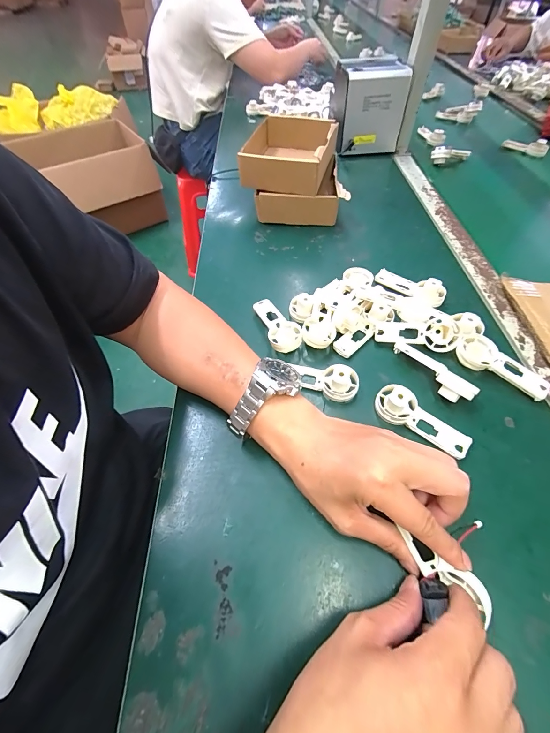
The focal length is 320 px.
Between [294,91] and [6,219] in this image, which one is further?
[294,91]

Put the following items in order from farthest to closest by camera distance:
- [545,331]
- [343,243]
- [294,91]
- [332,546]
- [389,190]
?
[294,91] > [389,190] > [343,243] > [545,331] > [332,546]

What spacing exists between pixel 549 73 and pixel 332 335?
4.346 ft

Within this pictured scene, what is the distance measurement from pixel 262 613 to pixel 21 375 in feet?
0.809

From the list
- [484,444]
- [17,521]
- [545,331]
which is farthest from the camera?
[545,331]

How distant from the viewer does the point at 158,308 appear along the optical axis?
33.5 cm

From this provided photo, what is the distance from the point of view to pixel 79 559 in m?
0.296

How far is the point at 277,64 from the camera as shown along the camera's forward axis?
847 millimetres

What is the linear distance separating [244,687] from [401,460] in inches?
7.42

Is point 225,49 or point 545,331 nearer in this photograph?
point 545,331

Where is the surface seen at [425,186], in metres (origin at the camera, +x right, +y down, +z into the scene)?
(0.300, -0.359, 0.608)

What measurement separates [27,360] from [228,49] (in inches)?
45.24

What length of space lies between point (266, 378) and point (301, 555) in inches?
5.85

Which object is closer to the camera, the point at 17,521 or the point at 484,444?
the point at 17,521

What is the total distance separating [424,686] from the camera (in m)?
0.165

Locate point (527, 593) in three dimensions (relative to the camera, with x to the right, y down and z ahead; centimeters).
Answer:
(19.0, 17.0, 25.1)

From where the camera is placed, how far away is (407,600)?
0.760ft

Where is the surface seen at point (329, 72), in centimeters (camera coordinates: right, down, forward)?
(19.5, -103.7, 104.9)

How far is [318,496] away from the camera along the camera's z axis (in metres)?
0.258

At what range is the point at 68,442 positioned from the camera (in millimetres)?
270

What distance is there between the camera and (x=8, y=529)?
19.3 cm

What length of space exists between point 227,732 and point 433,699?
145 millimetres

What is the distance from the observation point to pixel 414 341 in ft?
1.220
